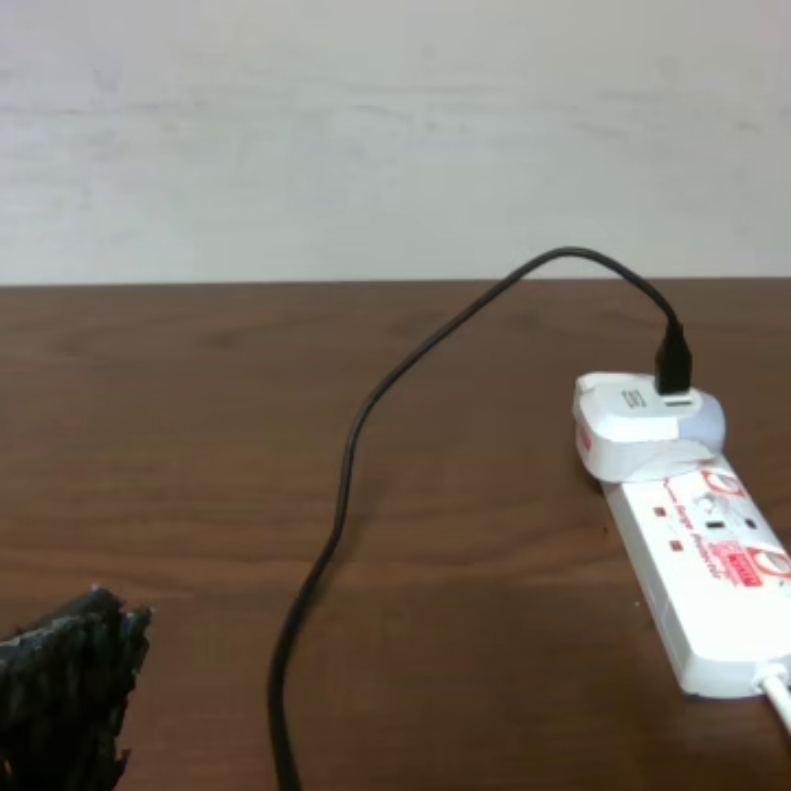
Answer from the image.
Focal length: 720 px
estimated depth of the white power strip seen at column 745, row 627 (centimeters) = 26.9
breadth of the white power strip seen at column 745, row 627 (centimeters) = 6.2
